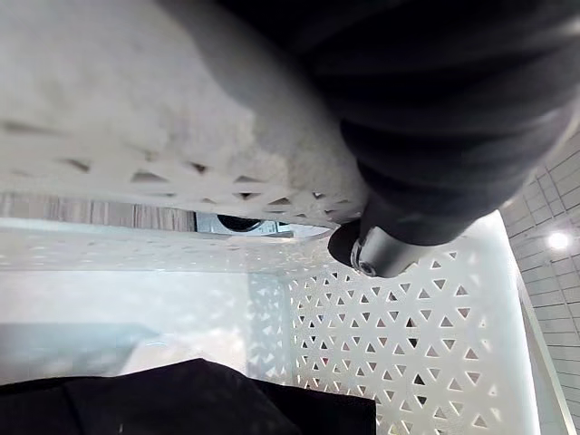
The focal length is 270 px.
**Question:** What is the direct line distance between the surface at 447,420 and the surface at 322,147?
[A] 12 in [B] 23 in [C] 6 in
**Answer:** [C]

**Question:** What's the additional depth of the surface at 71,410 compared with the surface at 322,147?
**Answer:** 2 in

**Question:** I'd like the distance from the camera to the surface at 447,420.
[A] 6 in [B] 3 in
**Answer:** [A]

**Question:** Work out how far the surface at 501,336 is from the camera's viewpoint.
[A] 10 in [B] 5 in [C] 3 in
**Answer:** [B]

